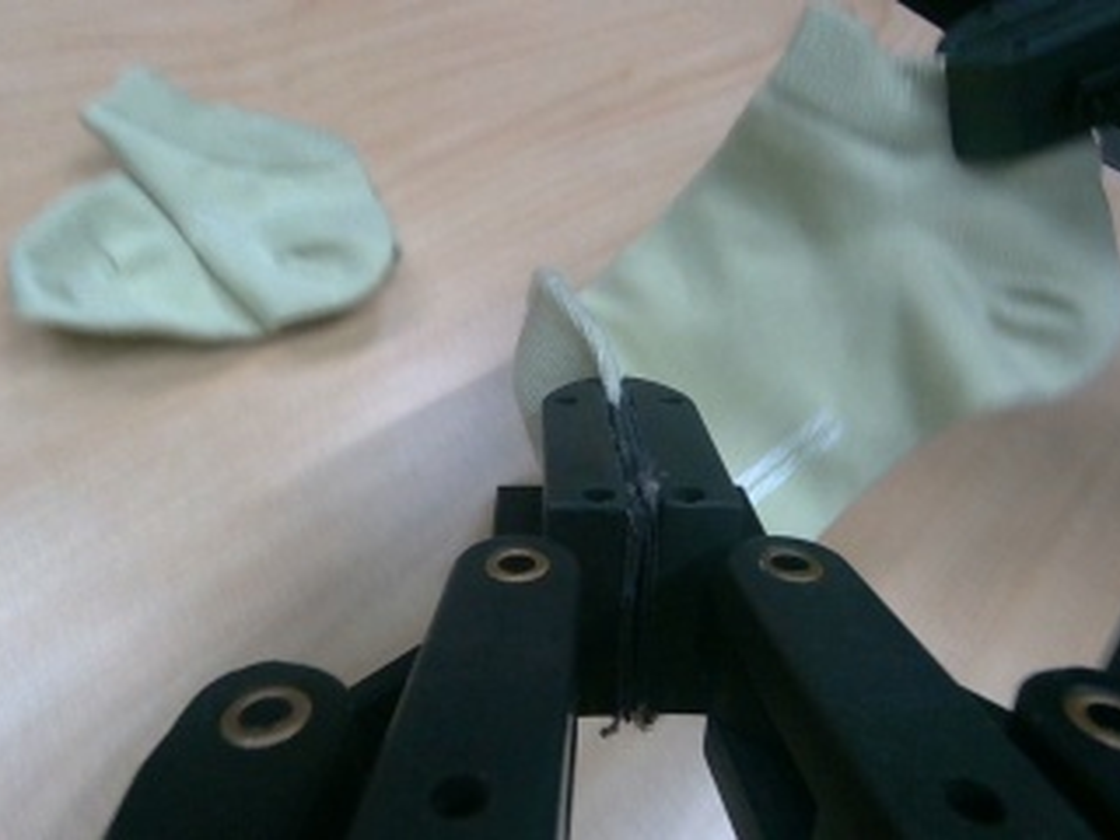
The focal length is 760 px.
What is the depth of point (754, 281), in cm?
15.5
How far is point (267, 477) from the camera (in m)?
0.178
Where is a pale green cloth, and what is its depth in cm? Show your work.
Location: (215, 246)
Edge pixels: (79, 192), (370, 293)
Apparent span = sqrt((370 - 79)**2 + (293 - 192)**2) = 308 px
Physical span ~ 7.9 cm
Depth = focal length * physical span / apparent span = 760 * 7.9 / 308 = 19.5 cm
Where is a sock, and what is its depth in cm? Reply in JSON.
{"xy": [866, 288], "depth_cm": 15.1}
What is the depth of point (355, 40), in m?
0.291
